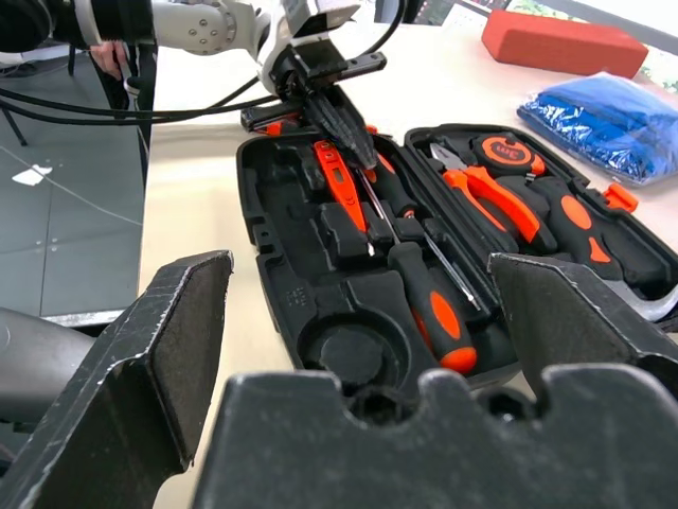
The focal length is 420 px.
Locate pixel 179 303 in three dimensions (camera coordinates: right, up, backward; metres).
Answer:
(-0.025, -0.008, -0.067)

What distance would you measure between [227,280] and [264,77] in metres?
0.291

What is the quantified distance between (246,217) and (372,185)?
0.111 metres

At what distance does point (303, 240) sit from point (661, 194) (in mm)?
377

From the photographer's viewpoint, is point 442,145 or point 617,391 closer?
point 617,391

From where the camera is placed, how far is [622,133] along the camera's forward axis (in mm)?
424

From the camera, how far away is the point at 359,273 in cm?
26.9

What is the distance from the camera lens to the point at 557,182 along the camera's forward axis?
337 mm

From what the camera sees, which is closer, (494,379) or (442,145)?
(494,379)

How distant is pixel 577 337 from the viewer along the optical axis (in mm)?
68

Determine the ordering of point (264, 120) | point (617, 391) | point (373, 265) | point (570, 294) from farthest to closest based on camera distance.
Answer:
point (264, 120), point (373, 265), point (570, 294), point (617, 391)

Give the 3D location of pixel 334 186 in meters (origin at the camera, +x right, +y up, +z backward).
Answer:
(0.000, 0.049, -0.312)

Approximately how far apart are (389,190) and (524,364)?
24.4 centimetres

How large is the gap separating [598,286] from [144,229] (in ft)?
0.908

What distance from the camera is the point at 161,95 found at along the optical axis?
42.4cm

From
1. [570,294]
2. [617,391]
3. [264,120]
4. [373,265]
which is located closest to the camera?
[617,391]

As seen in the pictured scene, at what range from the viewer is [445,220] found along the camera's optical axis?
0.294 meters

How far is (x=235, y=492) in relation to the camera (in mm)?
39

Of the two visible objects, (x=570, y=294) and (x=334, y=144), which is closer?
(x=570, y=294)

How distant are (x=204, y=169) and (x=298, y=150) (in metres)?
0.078

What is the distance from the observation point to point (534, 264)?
82 millimetres

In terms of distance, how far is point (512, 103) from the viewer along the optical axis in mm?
547

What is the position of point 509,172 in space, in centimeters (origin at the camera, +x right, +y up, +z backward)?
(15.0, 6.8, -35.9)
